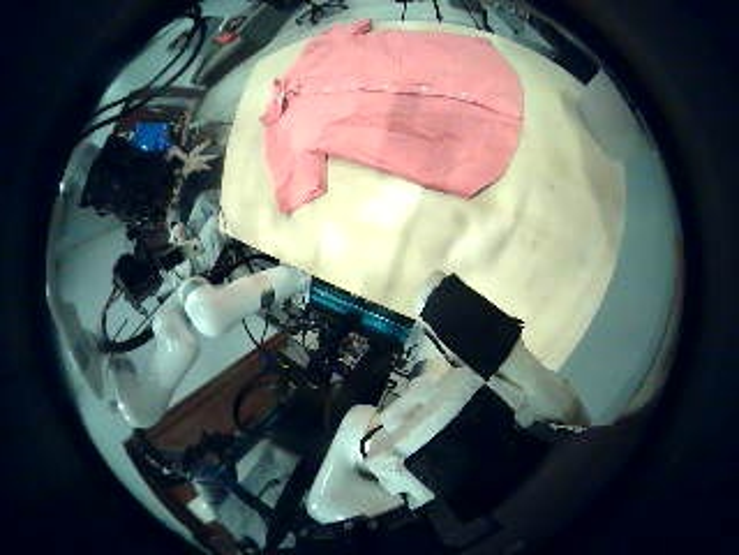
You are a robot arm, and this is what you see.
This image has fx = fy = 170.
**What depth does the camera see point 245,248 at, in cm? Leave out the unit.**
159.3

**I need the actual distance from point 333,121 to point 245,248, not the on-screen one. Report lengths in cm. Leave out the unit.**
174.3

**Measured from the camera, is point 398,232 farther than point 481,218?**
Yes

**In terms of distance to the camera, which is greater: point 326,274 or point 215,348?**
point 215,348

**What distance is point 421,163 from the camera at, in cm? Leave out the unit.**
27.4

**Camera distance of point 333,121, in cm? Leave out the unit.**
29.9

